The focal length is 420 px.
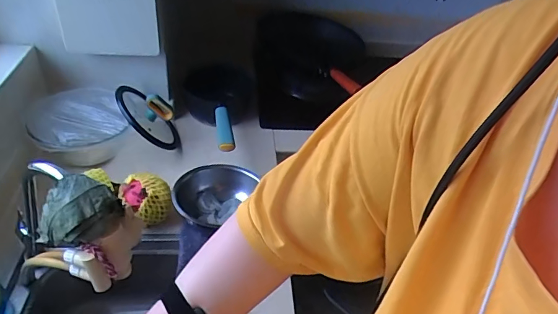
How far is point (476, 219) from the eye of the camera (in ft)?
0.805

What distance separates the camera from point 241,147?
1.050 metres

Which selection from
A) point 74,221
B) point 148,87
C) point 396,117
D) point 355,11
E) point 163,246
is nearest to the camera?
point 396,117

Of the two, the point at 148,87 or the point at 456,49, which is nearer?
the point at 456,49

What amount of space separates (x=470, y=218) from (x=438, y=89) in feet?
0.271

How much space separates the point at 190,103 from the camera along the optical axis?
1073 mm

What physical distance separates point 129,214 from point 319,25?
0.852 m

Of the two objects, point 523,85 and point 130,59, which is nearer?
point 523,85

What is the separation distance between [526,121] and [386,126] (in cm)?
9.7

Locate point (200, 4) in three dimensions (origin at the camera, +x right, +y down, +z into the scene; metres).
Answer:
(-0.172, -0.335, 0.916)

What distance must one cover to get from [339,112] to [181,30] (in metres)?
0.662

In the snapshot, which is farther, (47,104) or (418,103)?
(47,104)

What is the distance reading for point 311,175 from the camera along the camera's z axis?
0.372 m

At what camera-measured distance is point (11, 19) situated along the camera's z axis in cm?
99.8

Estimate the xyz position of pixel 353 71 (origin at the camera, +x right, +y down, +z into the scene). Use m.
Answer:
(0.237, -0.273, 1.345)

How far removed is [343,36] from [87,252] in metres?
0.999

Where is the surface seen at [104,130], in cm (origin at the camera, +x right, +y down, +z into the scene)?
(-35.8, -5.3, 85.9)

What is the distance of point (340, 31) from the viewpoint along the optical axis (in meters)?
1.282

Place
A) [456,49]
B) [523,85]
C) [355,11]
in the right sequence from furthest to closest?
[355,11], [456,49], [523,85]

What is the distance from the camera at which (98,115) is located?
0.898m

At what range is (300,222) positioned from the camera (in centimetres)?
39.0

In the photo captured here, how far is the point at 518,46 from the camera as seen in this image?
0.788 feet

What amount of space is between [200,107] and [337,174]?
78.8 centimetres
